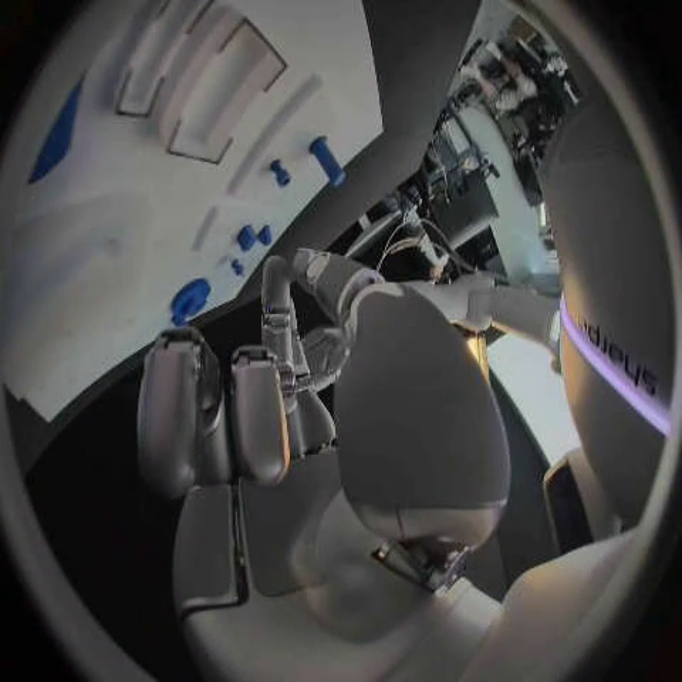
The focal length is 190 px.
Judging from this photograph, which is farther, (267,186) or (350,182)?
(350,182)

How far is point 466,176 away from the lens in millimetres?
1034

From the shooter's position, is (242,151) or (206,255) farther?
(206,255)

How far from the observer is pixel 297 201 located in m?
0.25

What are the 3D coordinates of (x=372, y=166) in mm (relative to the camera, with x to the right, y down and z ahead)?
(72, -271, 311)

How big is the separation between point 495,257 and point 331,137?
11.339ft

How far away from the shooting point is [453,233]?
1.23 m

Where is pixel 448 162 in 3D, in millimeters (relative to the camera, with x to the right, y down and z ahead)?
(816, -1035, 1015)

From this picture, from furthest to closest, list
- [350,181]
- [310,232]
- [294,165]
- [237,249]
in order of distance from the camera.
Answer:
[310,232] > [350,181] > [237,249] > [294,165]

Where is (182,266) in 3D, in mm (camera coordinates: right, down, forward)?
(-169, -65, 165)

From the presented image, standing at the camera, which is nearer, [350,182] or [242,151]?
[242,151]

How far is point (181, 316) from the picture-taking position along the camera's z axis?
217 millimetres

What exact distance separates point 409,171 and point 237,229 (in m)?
0.55

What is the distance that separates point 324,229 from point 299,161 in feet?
1.12

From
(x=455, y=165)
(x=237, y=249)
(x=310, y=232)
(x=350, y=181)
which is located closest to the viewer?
(x=237, y=249)

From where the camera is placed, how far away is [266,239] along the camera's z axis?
0.24 metres

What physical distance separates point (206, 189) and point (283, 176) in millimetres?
68

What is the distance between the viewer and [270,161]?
0.455 feet

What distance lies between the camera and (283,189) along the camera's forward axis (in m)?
0.20

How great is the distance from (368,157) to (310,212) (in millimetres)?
133

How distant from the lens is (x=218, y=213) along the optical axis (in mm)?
150

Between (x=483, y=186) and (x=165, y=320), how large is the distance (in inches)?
70.27

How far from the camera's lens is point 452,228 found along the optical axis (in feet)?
4.01
